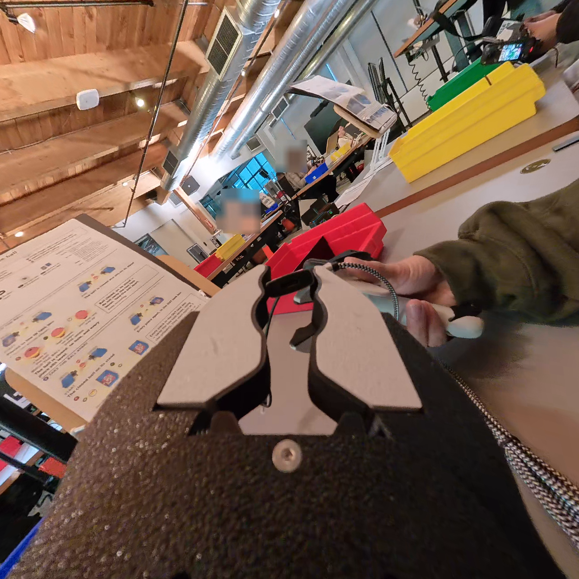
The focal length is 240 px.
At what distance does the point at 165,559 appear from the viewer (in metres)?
0.037

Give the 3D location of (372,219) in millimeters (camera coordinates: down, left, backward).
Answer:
(-143, -170, -499)

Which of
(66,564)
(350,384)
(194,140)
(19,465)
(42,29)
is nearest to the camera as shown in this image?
(66,564)

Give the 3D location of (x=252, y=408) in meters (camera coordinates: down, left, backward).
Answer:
(0.036, 0.011, -0.074)

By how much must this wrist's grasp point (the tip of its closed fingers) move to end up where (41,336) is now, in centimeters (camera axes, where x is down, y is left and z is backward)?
(9.2, 42.7, -27.6)

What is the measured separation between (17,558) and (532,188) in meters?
0.824

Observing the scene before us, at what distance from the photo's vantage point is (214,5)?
3474 millimetres

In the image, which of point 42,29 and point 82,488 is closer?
point 82,488

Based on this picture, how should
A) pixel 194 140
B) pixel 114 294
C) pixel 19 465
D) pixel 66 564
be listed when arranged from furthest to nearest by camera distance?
pixel 194 140, pixel 19 465, pixel 114 294, pixel 66 564

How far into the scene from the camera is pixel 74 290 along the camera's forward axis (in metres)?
0.477

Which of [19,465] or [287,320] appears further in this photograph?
[19,465]

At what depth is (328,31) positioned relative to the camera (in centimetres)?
497.1

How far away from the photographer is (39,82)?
252.3 cm

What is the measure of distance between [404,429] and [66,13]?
165.56 inches

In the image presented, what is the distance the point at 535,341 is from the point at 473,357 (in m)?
0.047

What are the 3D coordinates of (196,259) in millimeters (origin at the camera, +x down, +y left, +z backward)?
(-456, 1401, -3657)

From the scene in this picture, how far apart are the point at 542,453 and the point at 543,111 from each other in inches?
27.19

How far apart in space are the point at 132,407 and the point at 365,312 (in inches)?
3.09

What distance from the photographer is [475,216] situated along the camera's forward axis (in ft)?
0.695

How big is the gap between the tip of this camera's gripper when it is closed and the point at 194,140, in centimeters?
562.8

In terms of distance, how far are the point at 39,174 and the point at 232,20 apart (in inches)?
126.65

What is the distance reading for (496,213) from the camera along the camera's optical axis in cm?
20.1

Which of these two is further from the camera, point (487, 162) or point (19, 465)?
point (19, 465)

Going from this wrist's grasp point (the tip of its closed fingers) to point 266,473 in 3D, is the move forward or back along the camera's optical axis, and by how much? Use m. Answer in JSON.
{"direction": "back", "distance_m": 0.097}

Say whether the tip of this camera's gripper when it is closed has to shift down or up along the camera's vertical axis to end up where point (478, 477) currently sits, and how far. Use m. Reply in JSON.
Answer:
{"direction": "down", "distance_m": 0.049}

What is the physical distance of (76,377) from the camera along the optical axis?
1.311ft

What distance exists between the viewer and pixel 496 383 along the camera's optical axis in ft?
0.657
